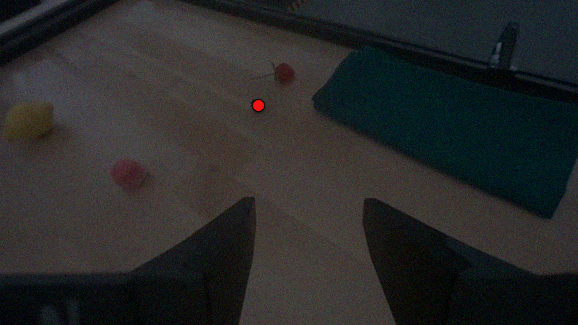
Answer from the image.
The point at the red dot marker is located 26 cm from the end effector's fingertips.
